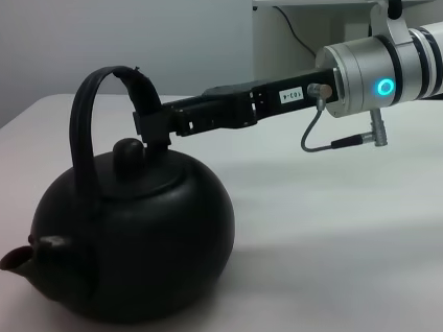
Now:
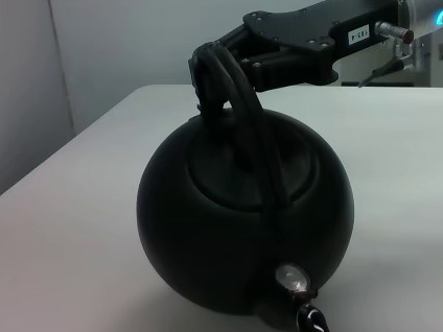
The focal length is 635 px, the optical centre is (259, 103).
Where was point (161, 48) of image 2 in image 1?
[68, 56]
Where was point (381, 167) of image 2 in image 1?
[294, 181]
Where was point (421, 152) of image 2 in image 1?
[333, 165]
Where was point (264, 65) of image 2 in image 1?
moved
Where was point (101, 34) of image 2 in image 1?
[2, 41]
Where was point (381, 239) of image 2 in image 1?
[293, 257]
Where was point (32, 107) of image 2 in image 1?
out of view
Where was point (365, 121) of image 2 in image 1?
[279, 132]
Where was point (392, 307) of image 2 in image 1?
[303, 330]
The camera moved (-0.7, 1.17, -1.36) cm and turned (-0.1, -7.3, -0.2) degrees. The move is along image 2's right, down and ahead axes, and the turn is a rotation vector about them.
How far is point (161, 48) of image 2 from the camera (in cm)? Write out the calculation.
In image 1: (68, 56)
Lens distortion: small
Without the rotation = (68, 56) rotated by (0.1, 7.3, 0.2) degrees = (154, 56)
Shift in y = 56 − 48 = 8 px, too small to triangulate
Depth by eye ≈ 87.1 cm
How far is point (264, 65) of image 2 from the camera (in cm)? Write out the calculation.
In image 1: it moved, so can't triangulate
Depth by eye ≈ 34.7 cm
